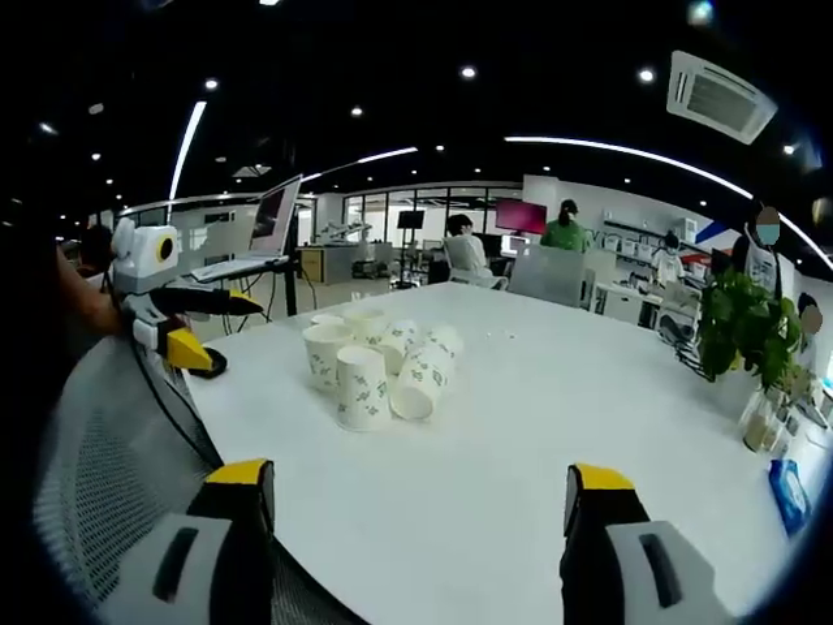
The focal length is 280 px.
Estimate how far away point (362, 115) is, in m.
2.823
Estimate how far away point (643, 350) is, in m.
0.606
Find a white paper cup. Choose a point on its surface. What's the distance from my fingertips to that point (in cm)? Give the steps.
Where the fingertips would meet: at (441, 447), depth: about 12.8 cm
White paper cup: at (426, 374), depth: about 32.3 cm
Ahead = object depth - fingertip depth = 32.3 - 12.8 = 19.5 cm
Right of the fingertips: about -0.2 cm
Down from the fingertips: about -0.9 cm
Distance = sqrt(ahead^2 + right^2 + down^2) = sqrt(19.5^2 + (-0.2)^2 + (-0.9)^2) = 19.5 cm
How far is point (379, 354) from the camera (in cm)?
30.6
